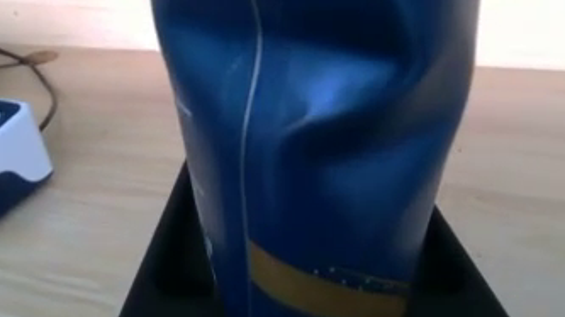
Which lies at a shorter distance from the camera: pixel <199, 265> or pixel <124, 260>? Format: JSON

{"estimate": "pixel <199, 265>"}

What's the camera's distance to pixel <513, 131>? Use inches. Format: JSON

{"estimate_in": 18.7}

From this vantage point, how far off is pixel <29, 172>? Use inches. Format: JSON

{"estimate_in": 16.7}

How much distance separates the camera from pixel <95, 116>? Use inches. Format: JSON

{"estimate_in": 21.5}

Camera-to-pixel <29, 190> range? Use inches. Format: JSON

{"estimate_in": 16.9}

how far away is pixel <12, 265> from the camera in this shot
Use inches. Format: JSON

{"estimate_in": 14.6}

